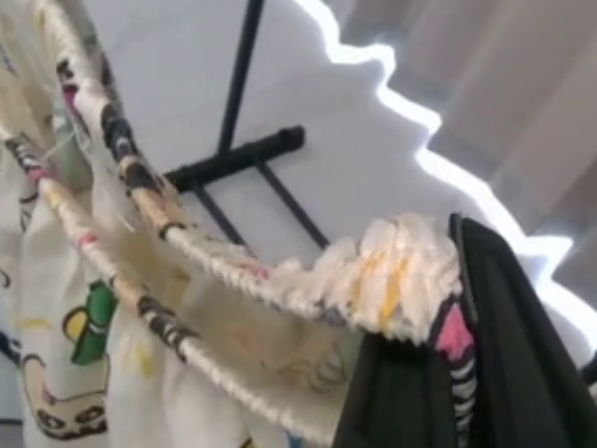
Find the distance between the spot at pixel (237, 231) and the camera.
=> Estimated at 1.308 m.
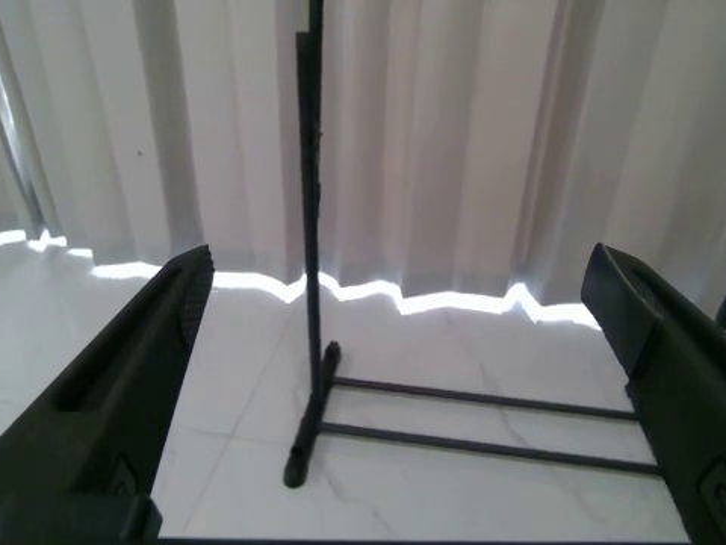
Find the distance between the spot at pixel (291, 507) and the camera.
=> Estimated at 0.878 m.
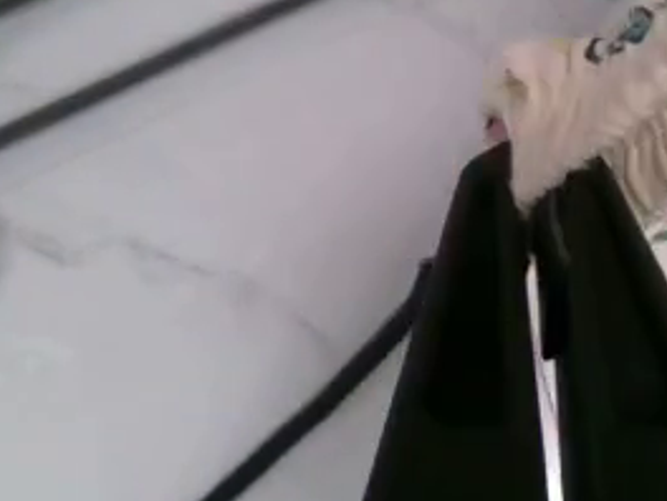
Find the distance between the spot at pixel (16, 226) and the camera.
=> Estimated at 0.874 m.
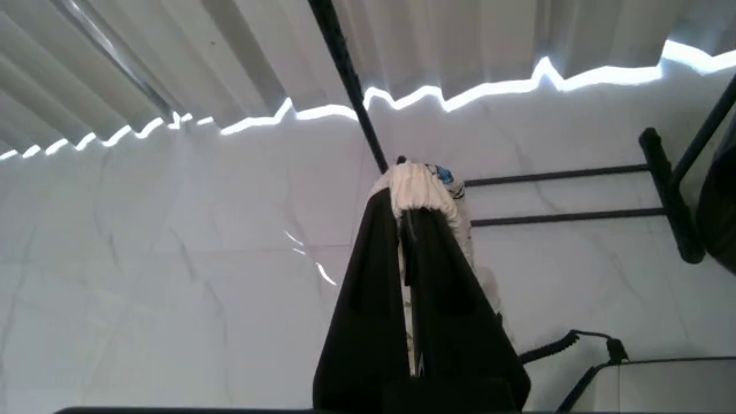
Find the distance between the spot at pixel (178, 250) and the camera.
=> Estimated at 1.349 m.
